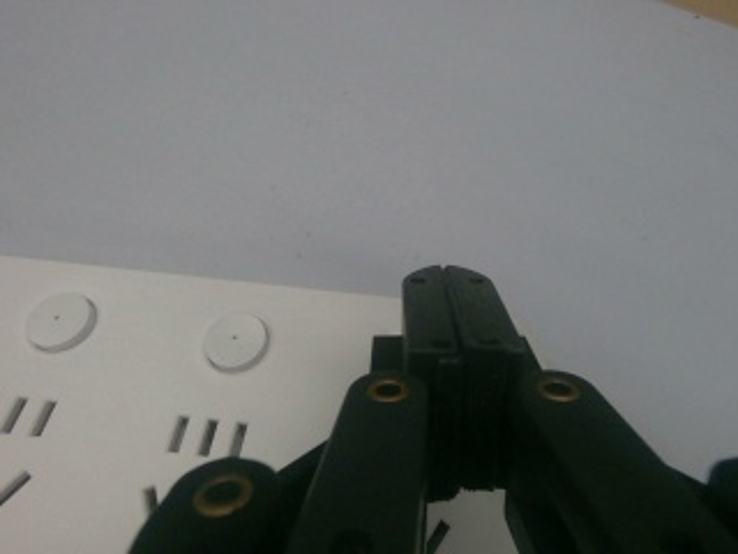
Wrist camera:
What distance separates the power strip from the camera? A rough figure will do. 11 cm
Tell me if the round button would slide into a 2.8 cm opening without touching the sides. yes
